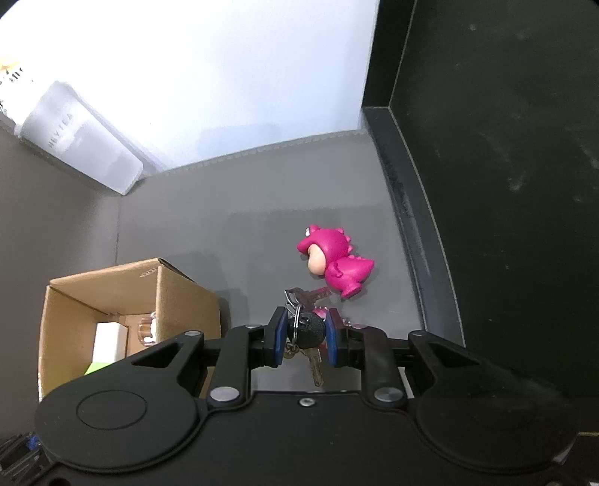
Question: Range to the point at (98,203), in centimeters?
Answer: Estimated at 30.9 cm.

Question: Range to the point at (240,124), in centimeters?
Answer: Estimated at 31.8 cm.

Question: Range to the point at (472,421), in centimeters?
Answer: Estimated at 4.3 cm.

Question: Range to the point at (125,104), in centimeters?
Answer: Estimated at 25.5 cm.

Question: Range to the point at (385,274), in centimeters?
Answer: Estimated at 24.3 cm.

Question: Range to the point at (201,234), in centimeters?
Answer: Estimated at 28.1 cm.

